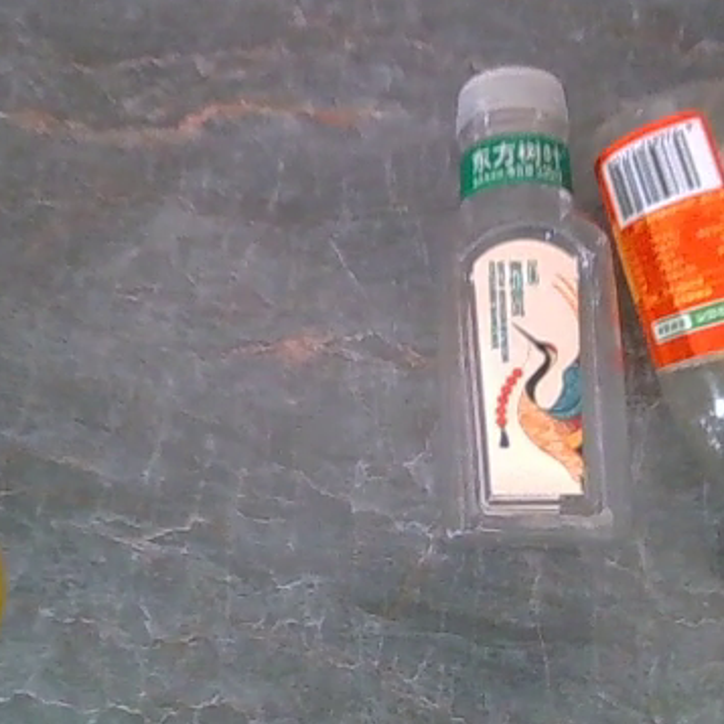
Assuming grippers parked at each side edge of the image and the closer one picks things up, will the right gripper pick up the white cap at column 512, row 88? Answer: yes
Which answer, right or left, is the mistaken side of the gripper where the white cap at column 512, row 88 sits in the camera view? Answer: left
